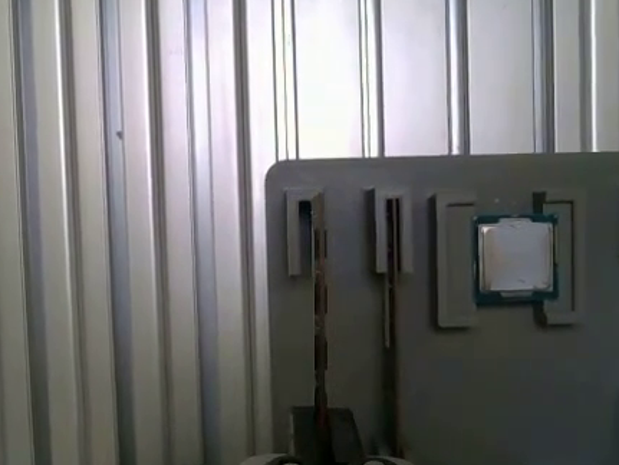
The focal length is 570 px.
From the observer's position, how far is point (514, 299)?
0.248m

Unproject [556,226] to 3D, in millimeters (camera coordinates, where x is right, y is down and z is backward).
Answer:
(105, -3, -247)

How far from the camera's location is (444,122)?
0.261 metres

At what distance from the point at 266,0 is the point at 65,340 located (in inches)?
7.10

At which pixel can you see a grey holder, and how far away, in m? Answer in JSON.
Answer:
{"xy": [509, 396], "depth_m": 0.258}

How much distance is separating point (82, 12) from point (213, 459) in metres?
0.214

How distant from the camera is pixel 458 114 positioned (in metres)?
0.261

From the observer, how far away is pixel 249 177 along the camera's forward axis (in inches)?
10.12

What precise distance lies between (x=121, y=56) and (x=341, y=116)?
10.3 centimetres

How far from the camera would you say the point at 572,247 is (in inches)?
9.77

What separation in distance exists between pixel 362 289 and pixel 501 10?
0.461 ft

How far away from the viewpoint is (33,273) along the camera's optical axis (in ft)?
0.830

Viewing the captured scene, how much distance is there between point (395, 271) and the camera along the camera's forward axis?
9.33 inches

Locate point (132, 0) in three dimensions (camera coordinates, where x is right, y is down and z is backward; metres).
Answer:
(-0.080, -0.105, -0.255)

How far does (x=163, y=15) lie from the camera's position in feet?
0.839

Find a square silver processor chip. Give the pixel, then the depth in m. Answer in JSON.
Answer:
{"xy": [514, 254], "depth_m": 0.245}
